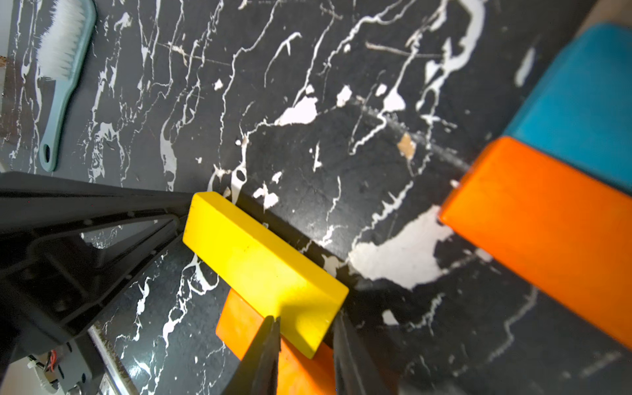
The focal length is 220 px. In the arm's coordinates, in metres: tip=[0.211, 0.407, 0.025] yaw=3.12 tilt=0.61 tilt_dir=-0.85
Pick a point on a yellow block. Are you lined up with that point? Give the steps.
Yellow block: at (263, 270)
Spot straight below the gripper: (308, 326)
Error right in the picture ≈ -0.016 m
Error up in the picture ≈ 0.024 m
Picture right, in the arm's axes = (cos(yaw), sin(yaw)) = (cos(3.12), sin(3.12)) = (-1.000, 0.022)
Picture up, in the arm's axes = (-sin(yaw), cos(yaw)) = (-0.022, -1.000)
Move = error right × picture right + error up × picture up = -0.016 × (-1.000, 0.022) + 0.024 × (-0.022, -1.000) = (0.015, -0.024) m
Goal = tip + move = (0.211, 0.407) + (0.015, -0.024) = (0.226, 0.383) m
Length of the move = √(0.015² + (-0.024)²) = 0.028 m
Lined up (within 0.02 m)? 0.028 ≥ 0.02, so no
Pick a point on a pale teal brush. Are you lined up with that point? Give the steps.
Pale teal brush: at (65, 68)
Spot straight below the gripper: (308, 326)
Error right in the picture ≈ -0.221 m
Error up in the picture ≈ 0.149 m
Picture right, in the arm's axes = (cos(yaw), sin(yaw)) = (cos(3.12), sin(3.12)) = (-1.000, 0.022)
Picture up, in the arm's axes = (-sin(yaw), cos(yaw)) = (-0.022, -1.000)
Move = error right × picture right + error up × picture up = -0.221 × (-1.000, 0.022) + 0.149 × (-0.022, -1.000) = (0.218, -0.154) m
Goal = tip + move = (0.211, 0.407) + (0.218, -0.154) = (0.429, 0.253) m
Length of the move = √(0.218² + (-0.154)²) = 0.267 m
Lined up (within 0.02 m)? 0.267 ≥ 0.02, so no
